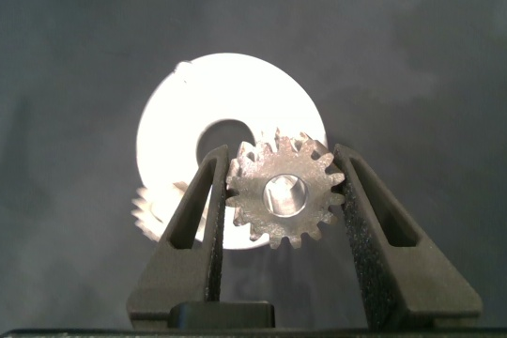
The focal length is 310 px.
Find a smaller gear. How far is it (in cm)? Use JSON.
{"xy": [283, 199], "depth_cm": 11.2}
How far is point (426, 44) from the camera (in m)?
0.198
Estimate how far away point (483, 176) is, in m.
0.195
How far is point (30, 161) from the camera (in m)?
0.267
